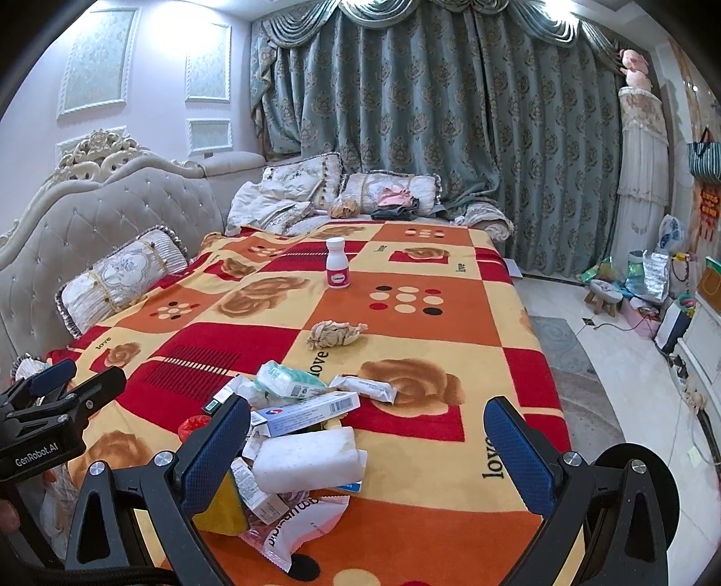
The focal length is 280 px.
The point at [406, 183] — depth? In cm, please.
155.9 centimetres

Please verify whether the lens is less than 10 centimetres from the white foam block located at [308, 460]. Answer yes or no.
no

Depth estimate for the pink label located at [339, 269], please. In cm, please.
58.4 centimetres

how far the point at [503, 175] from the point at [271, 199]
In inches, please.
64.5 inches

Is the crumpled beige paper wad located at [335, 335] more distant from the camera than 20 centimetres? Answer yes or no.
yes

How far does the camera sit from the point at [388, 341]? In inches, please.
17.1 inches

